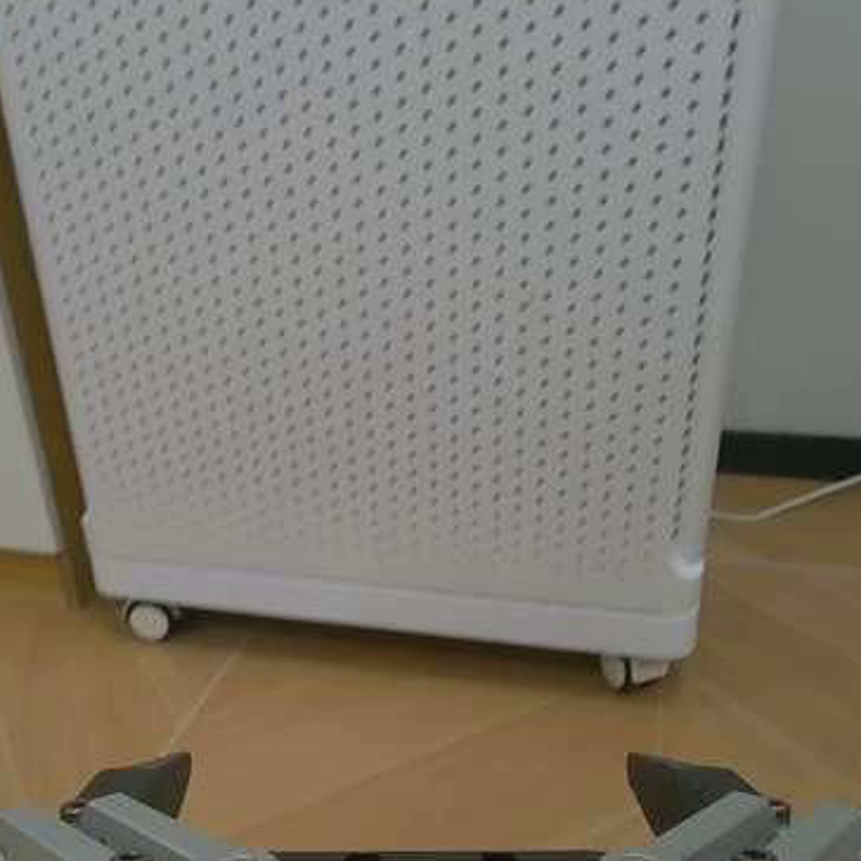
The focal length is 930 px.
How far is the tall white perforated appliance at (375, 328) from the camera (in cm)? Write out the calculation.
Actual size ≈ 53.7 cm
Edges: (50, 328), (729, 328)
Size in pixels = 729 − 50 = 679 px
Depth = focal length × actual size / size in pixels = 930 × 53.7 / 679 = 73.6 cm
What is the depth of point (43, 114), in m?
0.696
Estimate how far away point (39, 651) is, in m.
0.926
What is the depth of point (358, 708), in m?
0.824
